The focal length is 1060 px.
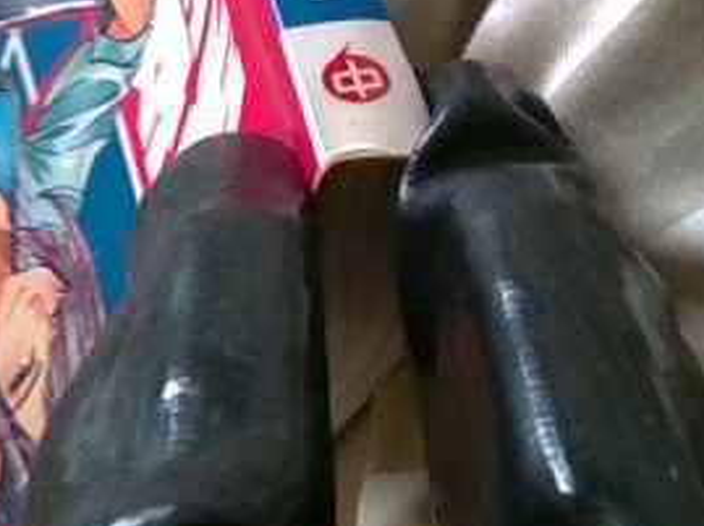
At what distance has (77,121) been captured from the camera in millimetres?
155

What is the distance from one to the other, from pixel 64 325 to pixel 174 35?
4.8 cm

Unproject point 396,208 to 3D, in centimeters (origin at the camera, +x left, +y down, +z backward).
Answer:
(-0.4, -0.5, -9.2)

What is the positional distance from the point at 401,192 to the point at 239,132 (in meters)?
0.021

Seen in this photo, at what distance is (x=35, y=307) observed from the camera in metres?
0.159

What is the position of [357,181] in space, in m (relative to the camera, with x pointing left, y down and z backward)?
(0.000, -0.008, -0.098)

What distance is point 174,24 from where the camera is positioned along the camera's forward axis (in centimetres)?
12.9

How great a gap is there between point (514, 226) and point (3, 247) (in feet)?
0.362

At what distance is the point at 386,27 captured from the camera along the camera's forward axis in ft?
0.351

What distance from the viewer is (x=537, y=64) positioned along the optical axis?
0.096 meters

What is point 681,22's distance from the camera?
3.44 inches

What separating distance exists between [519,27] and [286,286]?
0.132 ft

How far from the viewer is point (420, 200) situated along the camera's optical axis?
3.53 inches

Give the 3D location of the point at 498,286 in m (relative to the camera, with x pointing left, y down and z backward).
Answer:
(-0.011, 0.002, -0.079)

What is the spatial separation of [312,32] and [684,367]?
5.2 cm

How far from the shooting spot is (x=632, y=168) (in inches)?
3.54

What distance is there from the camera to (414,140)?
0.319 ft
